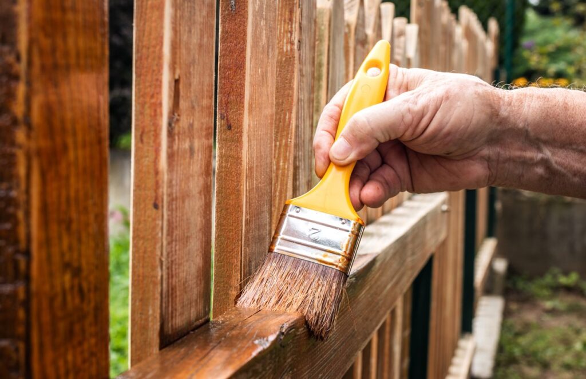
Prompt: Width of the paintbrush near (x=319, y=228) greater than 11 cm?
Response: No.

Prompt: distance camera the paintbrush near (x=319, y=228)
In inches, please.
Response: 20.7 in.

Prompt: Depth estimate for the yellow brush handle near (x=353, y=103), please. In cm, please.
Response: 57.8 cm.

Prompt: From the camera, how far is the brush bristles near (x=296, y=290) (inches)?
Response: 20.4 in.

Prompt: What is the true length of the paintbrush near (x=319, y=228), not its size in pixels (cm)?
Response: 17.2 cm.

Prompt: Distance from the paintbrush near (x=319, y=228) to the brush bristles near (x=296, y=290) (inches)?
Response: 1.6 in.

